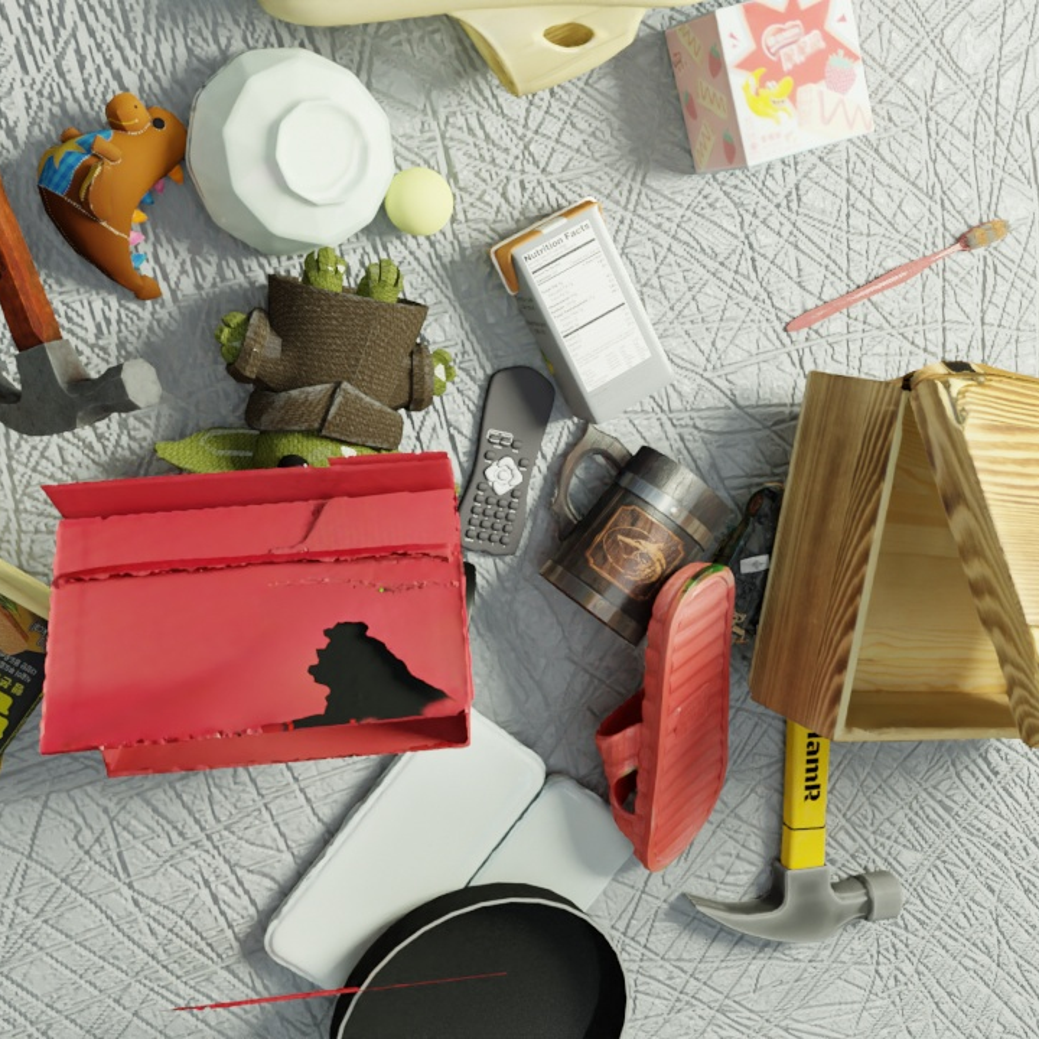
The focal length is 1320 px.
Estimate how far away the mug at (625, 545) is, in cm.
86.1
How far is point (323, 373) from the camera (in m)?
0.73
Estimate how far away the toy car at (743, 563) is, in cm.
90.9
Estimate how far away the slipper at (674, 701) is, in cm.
88.1
